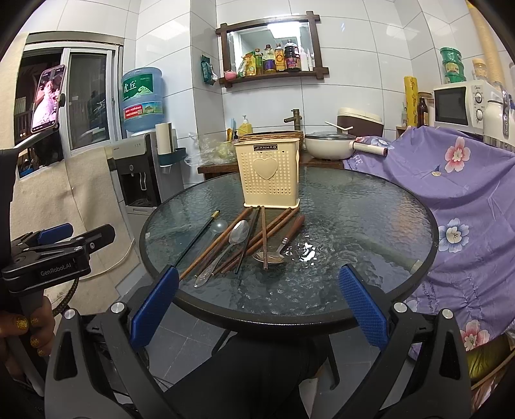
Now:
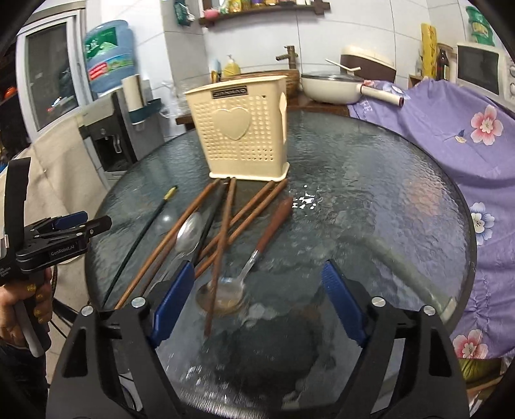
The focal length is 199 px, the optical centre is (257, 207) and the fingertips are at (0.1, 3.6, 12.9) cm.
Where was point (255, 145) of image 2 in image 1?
[279, 183]
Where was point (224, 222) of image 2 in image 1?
[263, 226]
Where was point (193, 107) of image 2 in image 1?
[240, 155]
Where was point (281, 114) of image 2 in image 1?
[296, 164]
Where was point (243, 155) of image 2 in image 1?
[271, 190]
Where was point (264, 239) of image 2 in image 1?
[290, 234]
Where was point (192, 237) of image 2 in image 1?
[244, 231]
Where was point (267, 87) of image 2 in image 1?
[290, 146]
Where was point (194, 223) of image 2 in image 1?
[244, 225]
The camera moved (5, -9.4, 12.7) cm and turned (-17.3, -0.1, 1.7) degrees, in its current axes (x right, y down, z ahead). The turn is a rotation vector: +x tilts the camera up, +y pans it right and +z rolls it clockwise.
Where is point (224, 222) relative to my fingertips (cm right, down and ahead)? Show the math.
In image 1: (263, 226)
Lens distortion: small
Without the rotation = (263, 226) rotated by (17.3, 0.1, -1.7) degrees = (263, 165)
Disparity in y = 165 - 222 = -57 px
Pixels from centre = 165 - 207 = -42 px
Depth = (focal length * move down - pixels from centre * move ahead) / disparity = (199 * (-9.4) - (-42) * 12.7) / (-57) = (-1870.6 - (-533.4)) / (-57) = -1337.2 / (-57) = 23.5 cm
Right of the camera = (x - centre x) * depth / focal length = (224 - 257) * 23.5 / 199 = -3.9 cm
Down from the camera = (y - centre y) * depth / focal length = (222 - 207) * 23.5 / 199 = 1.8 cm
From the fingertips = (right, down, depth) - fingertips = (-3.9, 1.8, 23.5) - (0.1, 3.6, 12.9) = (-4.0, -1.8, 10.6) cm
If I closed now, would that point be between the fingertips? no
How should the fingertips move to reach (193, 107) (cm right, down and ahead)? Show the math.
In image 1: (240, 155)
Lens distortion: too large to triangulate
Depth: about 25.6 cm
Right of the camera: about -9.4 cm
Down from the camera: about -14.9 cm
From the fingertips = (right, down, depth) - fingertips = (-9.4, -14.9, 25.6) - (0.1, 3.6, 12.9) = (-9.5, -18.5, 12.7) cm
If I closed now, would that point be between the fingertips? no
